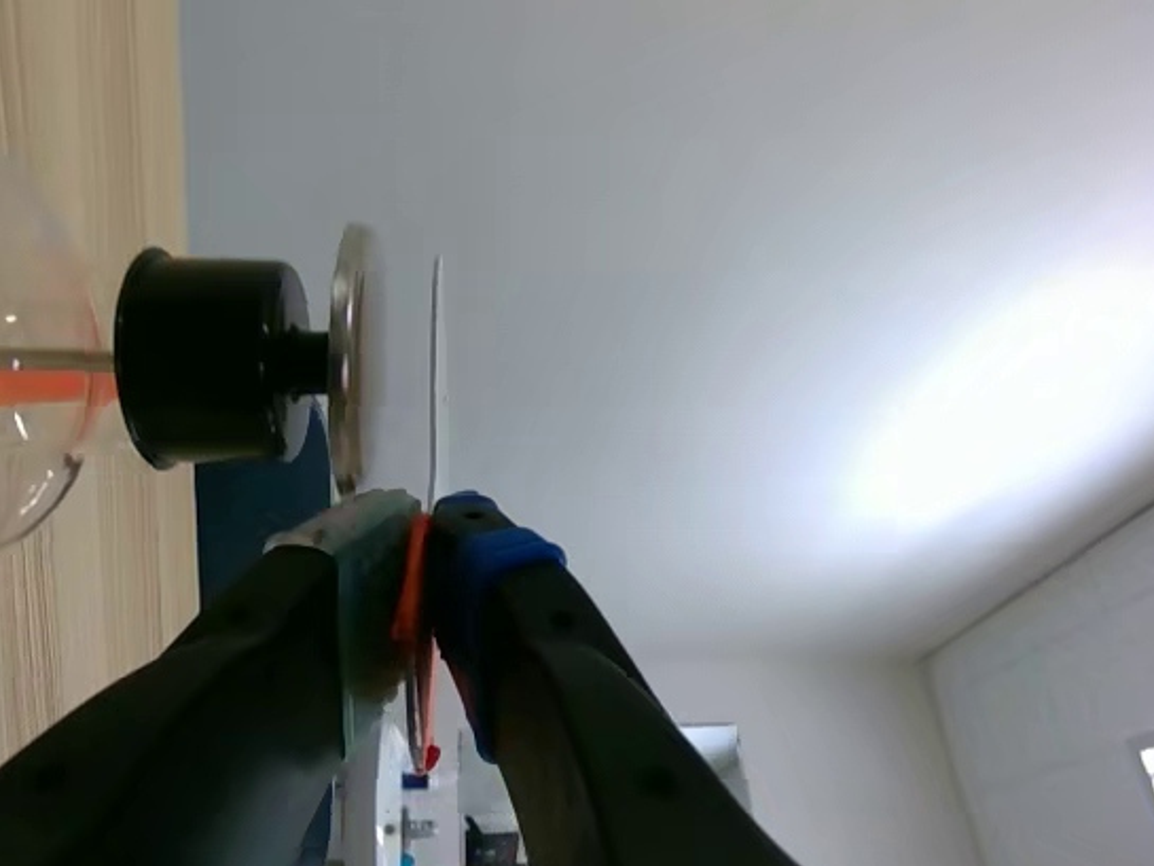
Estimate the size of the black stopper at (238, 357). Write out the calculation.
Physical span ≈ 3.4 cm
Endpoints: (115, 357), (327, 357)
Apparent span = 327 - 115 = 212 px
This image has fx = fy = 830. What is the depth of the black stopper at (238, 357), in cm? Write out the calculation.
Distance = focal length * physical span / apparent span = 830 * 3.4 / 212 = 13.3 cm
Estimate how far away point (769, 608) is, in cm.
248.1
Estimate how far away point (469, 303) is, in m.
1.378
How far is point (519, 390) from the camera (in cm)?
158.5
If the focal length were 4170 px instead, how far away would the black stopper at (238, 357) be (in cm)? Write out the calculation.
Distance = focal length * physical span / apparent span = 4170 * 3.4 / 212 = 66.9 cm
